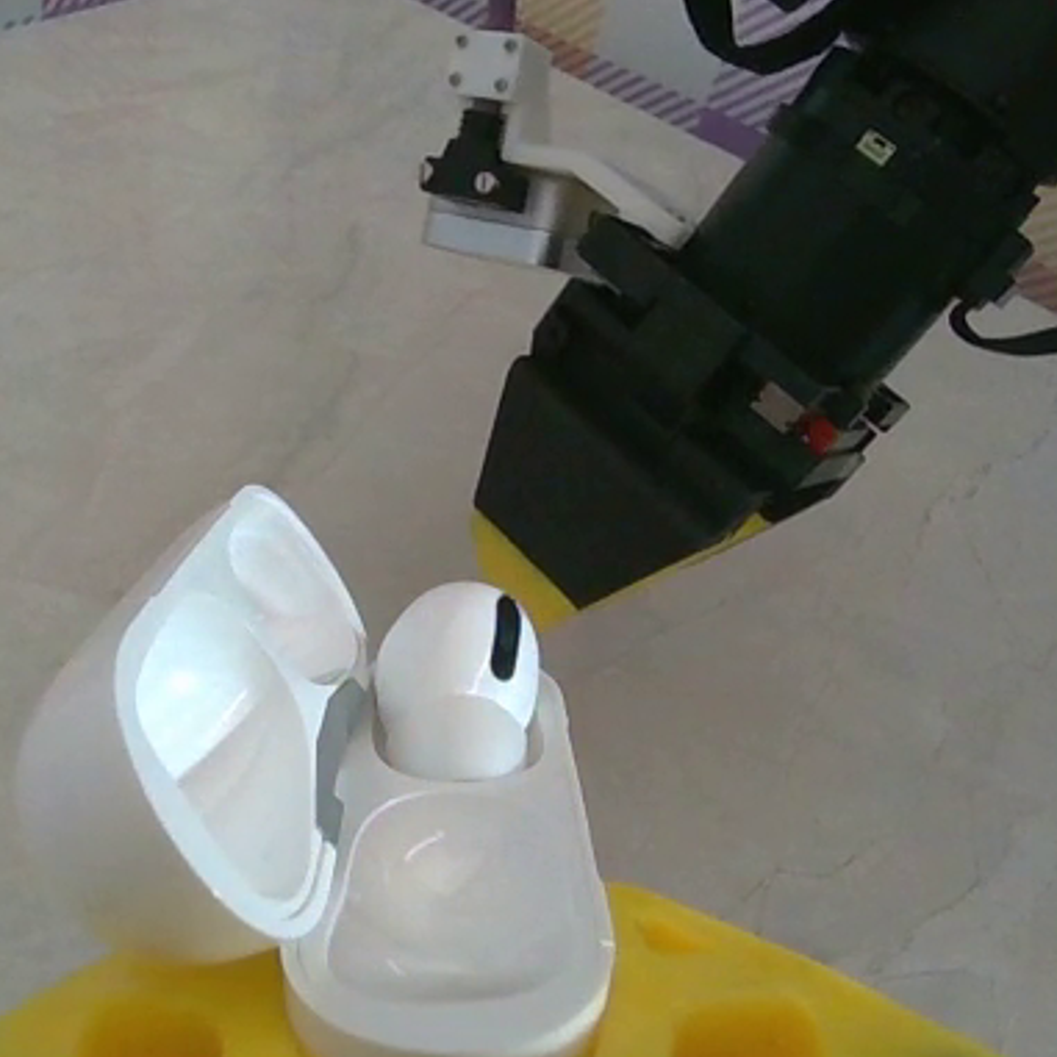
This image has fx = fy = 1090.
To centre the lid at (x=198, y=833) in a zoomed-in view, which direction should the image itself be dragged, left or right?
right
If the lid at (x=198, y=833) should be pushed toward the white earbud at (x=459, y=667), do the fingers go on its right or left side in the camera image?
left
